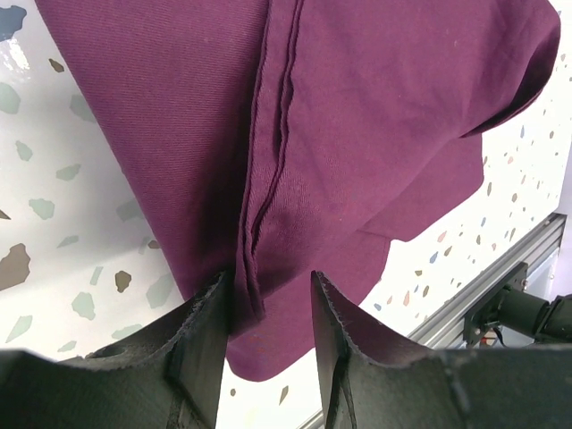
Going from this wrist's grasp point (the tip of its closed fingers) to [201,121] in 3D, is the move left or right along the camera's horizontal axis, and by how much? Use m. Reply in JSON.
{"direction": "left", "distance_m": 0.026}

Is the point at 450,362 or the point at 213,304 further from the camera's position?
the point at 213,304

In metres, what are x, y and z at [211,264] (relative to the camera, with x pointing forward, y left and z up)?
(0.154, 0.036, -0.021)

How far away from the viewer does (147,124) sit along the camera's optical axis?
12.4 centimetres

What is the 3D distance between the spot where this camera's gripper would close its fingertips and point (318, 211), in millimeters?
36

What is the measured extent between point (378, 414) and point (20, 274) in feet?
0.565

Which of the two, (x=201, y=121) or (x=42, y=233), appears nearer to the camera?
(x=201, y=121)

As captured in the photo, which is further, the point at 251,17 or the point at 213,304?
the point at 251,17

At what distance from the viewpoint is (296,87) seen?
0.485 ft

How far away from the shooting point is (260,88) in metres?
0.141

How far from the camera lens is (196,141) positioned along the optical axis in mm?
135

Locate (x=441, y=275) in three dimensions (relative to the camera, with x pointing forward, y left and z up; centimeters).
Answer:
(43.2, -18.6, -7.2)

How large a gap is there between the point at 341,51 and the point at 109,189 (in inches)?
5.12

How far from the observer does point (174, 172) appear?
0.134m

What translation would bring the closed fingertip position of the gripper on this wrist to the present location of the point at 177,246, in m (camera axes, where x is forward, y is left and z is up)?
(-0.004, 0.039, 0.013)

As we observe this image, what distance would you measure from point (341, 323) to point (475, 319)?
1.698 feet

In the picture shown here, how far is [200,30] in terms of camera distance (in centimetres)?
12.2

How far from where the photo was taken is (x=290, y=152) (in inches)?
5.82

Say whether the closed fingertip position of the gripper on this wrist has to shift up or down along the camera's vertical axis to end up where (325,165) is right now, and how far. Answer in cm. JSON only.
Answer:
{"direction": "up", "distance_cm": 4.8}

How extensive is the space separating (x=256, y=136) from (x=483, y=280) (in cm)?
50.7

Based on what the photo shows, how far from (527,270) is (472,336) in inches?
8.42

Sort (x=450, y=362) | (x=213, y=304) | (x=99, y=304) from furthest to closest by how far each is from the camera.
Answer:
1. (x=99, y=304)
2. (x=213, y=304)
3. (x=450, y=362)

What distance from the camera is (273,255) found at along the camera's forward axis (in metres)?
0.155

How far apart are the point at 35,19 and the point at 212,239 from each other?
114mm

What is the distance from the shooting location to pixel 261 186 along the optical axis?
0.144m

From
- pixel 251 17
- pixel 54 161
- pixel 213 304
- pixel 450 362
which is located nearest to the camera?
pixel 450 362

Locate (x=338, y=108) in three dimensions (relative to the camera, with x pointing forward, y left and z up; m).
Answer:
(0.163, -0.022, 0.051)
